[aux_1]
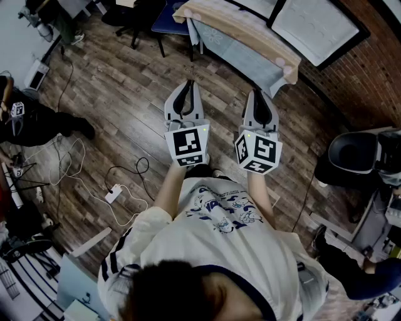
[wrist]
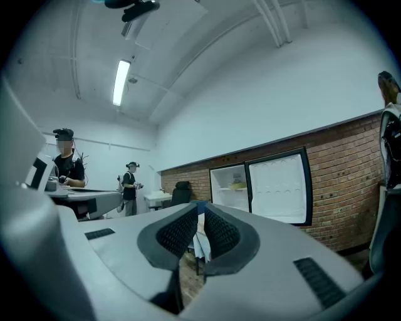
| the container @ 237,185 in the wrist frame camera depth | 78.0 cm. |
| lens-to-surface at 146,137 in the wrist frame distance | 291.6 cm. |
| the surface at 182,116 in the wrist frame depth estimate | 203.5 cm. |
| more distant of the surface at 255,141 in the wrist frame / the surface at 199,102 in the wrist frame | The surface at 199,102 in the wrist frame. |
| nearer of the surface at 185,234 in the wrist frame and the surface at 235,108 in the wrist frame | The surface at 185,234 in the wrist frame. |
